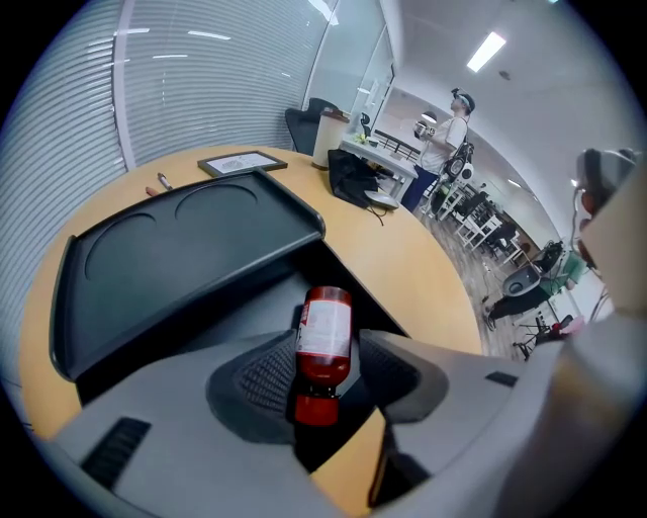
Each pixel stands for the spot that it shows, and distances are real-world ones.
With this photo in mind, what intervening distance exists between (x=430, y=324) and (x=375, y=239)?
0.583 feet

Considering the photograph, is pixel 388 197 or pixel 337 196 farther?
pixel 388 197

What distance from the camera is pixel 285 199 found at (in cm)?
16.0

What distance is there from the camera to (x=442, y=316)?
0.687 ft

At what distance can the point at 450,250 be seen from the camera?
209.1cm

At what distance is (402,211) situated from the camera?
0.433 meters

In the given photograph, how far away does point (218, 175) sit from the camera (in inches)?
10.65

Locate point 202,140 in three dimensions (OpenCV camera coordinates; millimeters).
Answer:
(-544, -527, 464)

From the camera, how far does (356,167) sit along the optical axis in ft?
1.335

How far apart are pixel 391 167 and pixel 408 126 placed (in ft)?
10.558

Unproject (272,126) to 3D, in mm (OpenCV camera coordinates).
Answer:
(-337, -838, 764)

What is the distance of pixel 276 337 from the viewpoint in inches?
3.07

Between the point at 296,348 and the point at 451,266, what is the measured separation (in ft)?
1.334

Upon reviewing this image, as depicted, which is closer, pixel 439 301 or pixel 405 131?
pixel 439 301

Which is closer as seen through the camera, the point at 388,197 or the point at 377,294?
the point at 377,294

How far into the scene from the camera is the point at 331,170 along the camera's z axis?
37.1 cm

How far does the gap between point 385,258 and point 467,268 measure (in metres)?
2.751

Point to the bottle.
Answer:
(325, 334)
